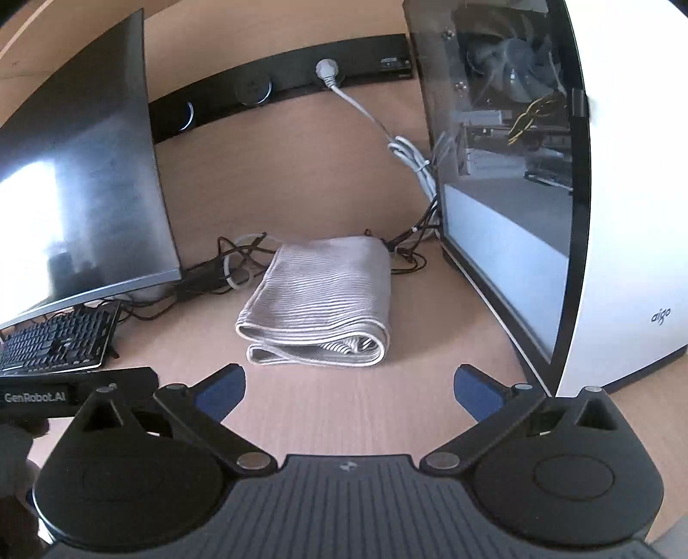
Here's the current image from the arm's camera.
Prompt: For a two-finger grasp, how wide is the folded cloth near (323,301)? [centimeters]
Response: Around 16 centimeters across.

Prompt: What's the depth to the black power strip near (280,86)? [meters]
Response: Somewhere near 0.44 meters.

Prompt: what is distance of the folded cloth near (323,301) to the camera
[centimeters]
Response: About 33 centimeters.

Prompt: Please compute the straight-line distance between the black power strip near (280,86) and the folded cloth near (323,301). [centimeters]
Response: I'd say 38 centimeters.

